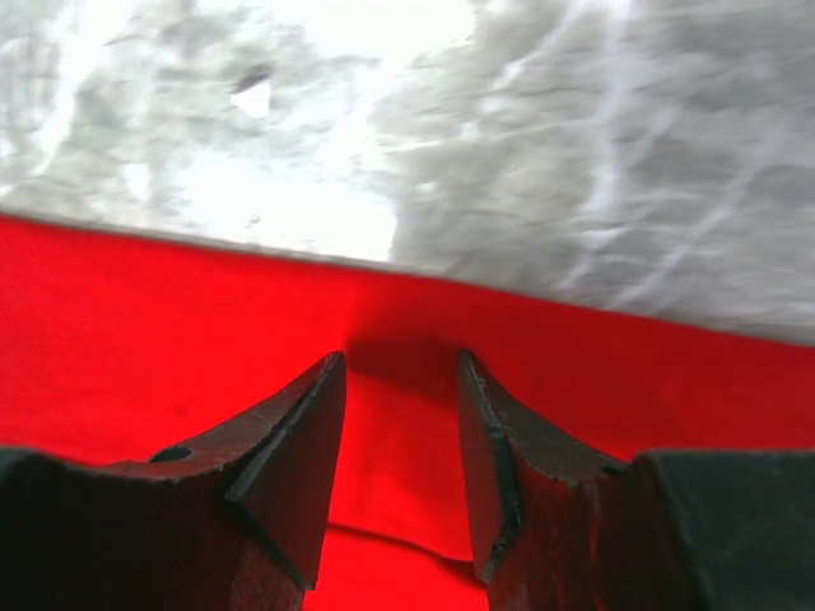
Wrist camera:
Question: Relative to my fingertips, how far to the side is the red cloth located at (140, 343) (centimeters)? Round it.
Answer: 9cm to the left, more or less.

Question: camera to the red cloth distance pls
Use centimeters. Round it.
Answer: About 17cm.

